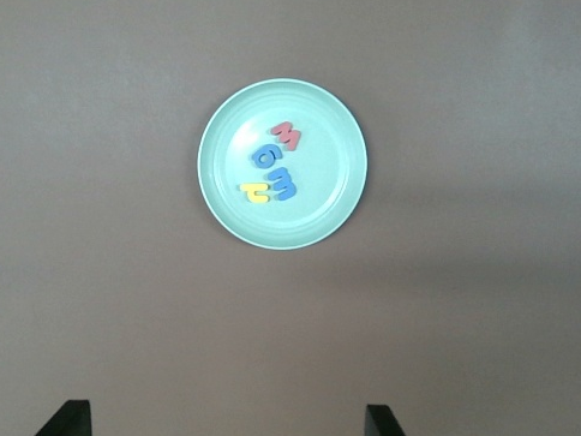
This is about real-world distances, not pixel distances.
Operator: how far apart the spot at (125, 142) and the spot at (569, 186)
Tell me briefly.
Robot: ~54.8 cm
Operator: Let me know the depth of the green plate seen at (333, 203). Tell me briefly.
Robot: 57.8 cm.
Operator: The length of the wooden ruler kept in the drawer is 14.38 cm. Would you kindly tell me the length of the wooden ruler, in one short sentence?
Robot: The wooden ruler is 14.38 cm long.
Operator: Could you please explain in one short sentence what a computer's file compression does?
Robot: File compression reduces the amount of storage space that data takes up.
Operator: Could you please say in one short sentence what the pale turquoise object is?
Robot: It is a plate.
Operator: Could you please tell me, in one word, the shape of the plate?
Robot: Round
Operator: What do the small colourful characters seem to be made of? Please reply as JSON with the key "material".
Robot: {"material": "foam or plastic"}
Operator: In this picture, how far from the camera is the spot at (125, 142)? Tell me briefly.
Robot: Approximately 57.2 cm.
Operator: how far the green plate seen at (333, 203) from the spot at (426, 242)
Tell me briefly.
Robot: They're about 13.1 cm apart.
